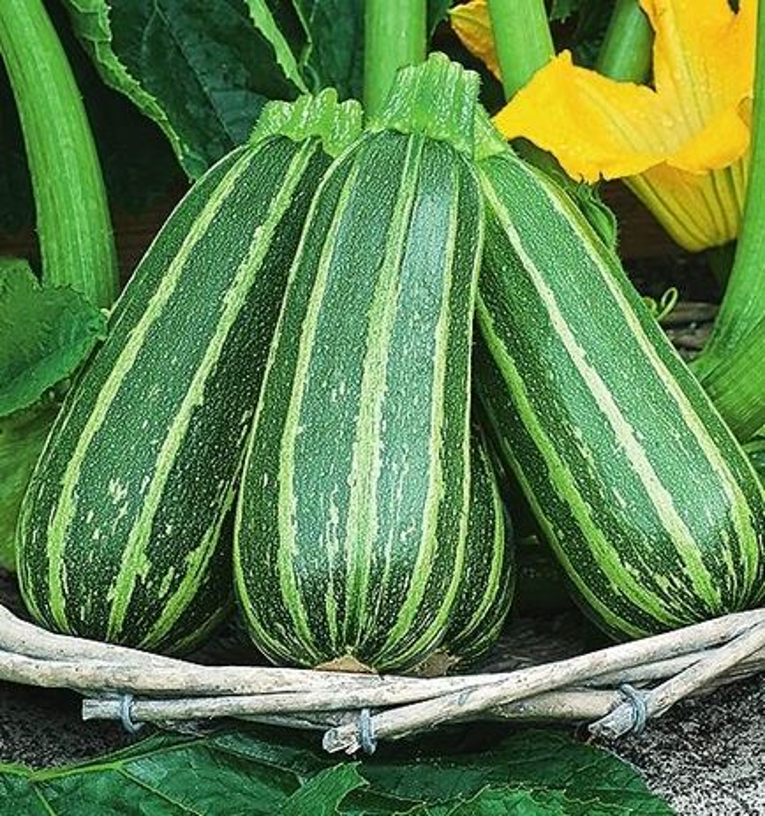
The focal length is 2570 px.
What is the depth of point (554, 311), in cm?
82.9
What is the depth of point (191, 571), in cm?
82.8
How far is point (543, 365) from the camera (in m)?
0.828
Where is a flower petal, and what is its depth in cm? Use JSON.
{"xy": [587, 120], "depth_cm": 92.3}
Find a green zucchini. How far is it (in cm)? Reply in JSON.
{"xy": [372, 400], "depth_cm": 79.4}
